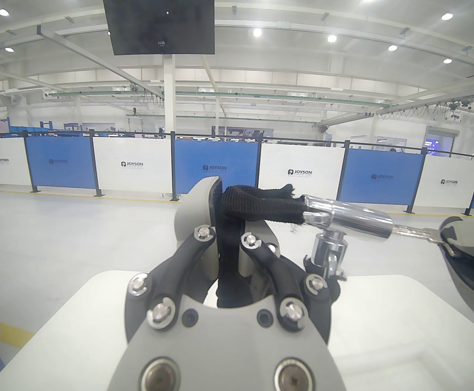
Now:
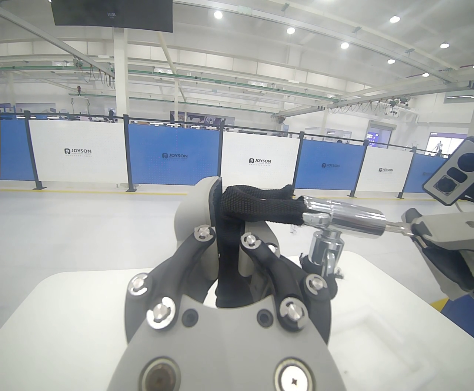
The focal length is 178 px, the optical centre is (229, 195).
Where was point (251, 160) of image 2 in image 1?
[290, 171]
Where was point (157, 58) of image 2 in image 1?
[200, 79]
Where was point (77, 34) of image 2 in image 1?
[132, 62]
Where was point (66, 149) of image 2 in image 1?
[122, 162]
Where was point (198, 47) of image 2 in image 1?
[238, 65]
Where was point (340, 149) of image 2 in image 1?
[392, 159]
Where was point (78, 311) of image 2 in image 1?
[120, 308]
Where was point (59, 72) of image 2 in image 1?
[118, 96]
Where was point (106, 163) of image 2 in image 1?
[154, 175]
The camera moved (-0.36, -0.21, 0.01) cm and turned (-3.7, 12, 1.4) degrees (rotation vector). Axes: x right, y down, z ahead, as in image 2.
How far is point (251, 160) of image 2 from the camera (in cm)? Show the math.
Match in image 1: (290, 171)
Lens distortion: small
With the camera's turn undone = (290, 171) rotated by (3.7, -12, -1.4) degrees = (250, 160)
Shift in x = 250 - 251 = -1 px, too small to triangulate
Depth: about 304.1 cm
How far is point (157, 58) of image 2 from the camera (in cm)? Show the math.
Match in image 1: (200, 79)
Lens distortion: too large to triangulate
Depth: about 463.6 cm
